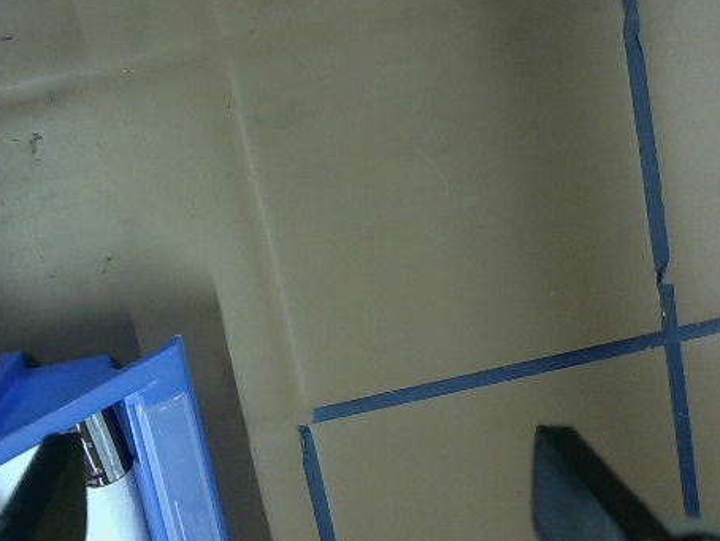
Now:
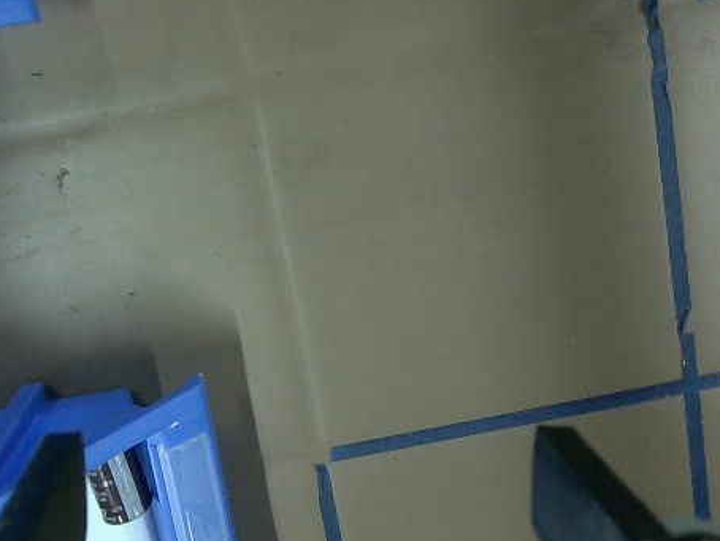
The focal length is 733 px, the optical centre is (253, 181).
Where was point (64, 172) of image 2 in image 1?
[36, 137]
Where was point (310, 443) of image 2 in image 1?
[292, 405]
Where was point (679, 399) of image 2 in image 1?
[660, 350]
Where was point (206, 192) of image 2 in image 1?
[181, 154]
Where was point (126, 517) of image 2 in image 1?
[106, 480]
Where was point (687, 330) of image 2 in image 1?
[666, 281]
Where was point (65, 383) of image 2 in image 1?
[44, 350]
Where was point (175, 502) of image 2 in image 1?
[155, 463]
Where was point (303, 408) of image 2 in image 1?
[285, 370]
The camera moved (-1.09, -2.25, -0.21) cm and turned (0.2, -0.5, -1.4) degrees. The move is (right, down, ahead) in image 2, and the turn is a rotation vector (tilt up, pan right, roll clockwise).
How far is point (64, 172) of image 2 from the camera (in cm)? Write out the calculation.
Same point in image 1: (36, 137)
Lens distortion: small
Without the rotation = (36, 137) rotated by (-0.2, 0.5, 1.4) degrees = (44, 134)
Disparity in y = 134 − 172 = -38 px
Pixels from centre = 134 − 181 = -47 px
Depth = (focal length × move down − pixels from centre × move ahead) / disparity = (733 × (-2.25) − (-47) × (-0.21)) / (-38) = (-1649.25 − 9.87) / (-38) = -1659.12 / (-38) = 43.7 cm
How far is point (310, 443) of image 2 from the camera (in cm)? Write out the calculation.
Same point in image 1: (292, 405)
Lens distortion: small
Without the rotation = (292, 405) rotated by (-0.2, 0.5, 1.4) degrees = (293, 409)
Disparity in y = 409 − 443 = -34 px
Pixels from centre = 409 − 181 = 228 px
Depth = (focal length × move down − pixels from centre × move ahead) / disparity = (733 × (-2.25) − 228 × (-0.21)) / (-34) = (-1649.25 − (-47.88)) / (-34) = -1601.37 / (-34) = 47.1 cm
